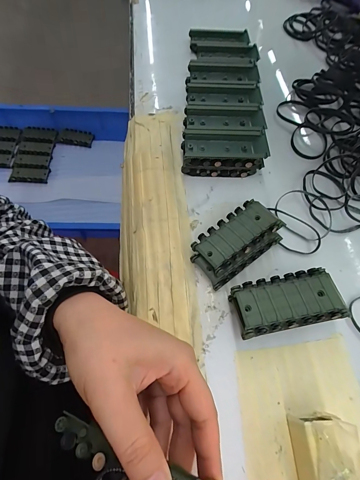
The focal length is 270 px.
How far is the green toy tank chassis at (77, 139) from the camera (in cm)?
72.2
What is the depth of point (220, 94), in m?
0.365
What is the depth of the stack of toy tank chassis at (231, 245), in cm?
27.9
